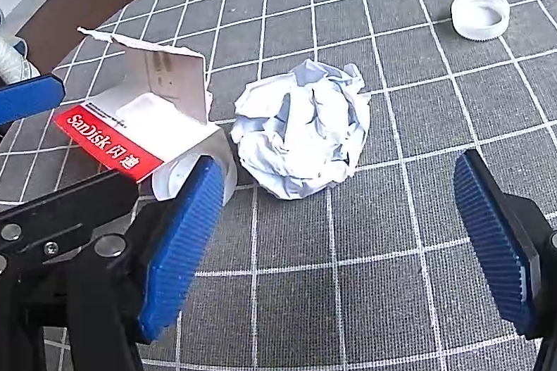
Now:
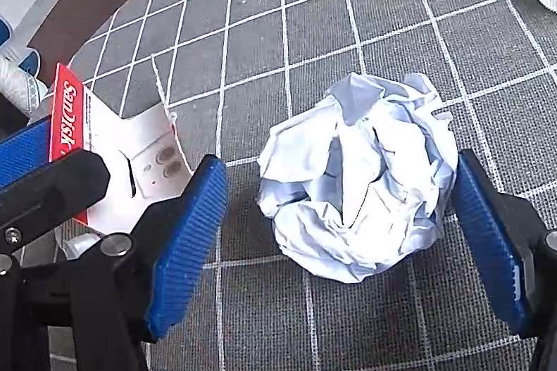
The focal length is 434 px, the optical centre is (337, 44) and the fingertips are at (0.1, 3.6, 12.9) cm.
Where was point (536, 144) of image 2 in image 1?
[430, 125]
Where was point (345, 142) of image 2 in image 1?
[293, 96]
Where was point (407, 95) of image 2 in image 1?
[341, 77]
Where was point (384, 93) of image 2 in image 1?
[326, 74]
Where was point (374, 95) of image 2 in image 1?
[320, 75]
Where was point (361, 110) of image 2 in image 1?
[309, 83]
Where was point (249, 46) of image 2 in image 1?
[233, 44]
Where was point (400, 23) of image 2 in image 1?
[348, 36]
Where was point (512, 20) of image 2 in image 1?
[431, 40]
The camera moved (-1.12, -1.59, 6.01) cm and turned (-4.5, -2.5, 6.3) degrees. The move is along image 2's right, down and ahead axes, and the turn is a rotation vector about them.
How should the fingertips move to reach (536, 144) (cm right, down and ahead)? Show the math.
Match in image 1: (430, 125)
Lens distortion: too large to triangulate
Estimated depth ≈ 12.3 cm
Right of the camera ≈ 6.2 cm
Down from the camera ≈ 3.1 cm
From the fingertips = (right, down, depth) - fingertips = (6.2, 3.1, 12.3) - (0.1, 3.6, 12.9) = (6.1, -0.5, -0.6) cm
Would closing now pinch that exact spot? no
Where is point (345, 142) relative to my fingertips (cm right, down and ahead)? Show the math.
Match in image 1: (293, 96)
Lens distortion: small
Without the rotation = (293, 96) rotated by (4.5, 2.5, -6.3) degrees = (316, 65)
Disparity in y = 65 - 142 = -77 px
Pixels from centre = 65 - 44 = 21 px
Depth = (focal length * move down - pixels from centre * move ahead) / disparity = (434 * (-1.59) - 21 * 6.01) / (-77) = (-690.06 - 126.21) / (-77) = -816.27 / (-77) = 10.6 cm
Right of the camera = (x - centre x) * depth / focal length = (345 - 337) * 10.6 / 434 = 0.2 cm
Down from the camera = (y - centre y) * depth / focal length = (142 - 44) * 10.6 / 434 = 2.4 cm
From the fingertips = (right, down, depth) - fingertips = (0.2, 2.4, 10.6) - (0.1, 3.6, 12.9) = (0.1, -1.2, -2.3) cm
Would closing now pinch that exact spot? maybe
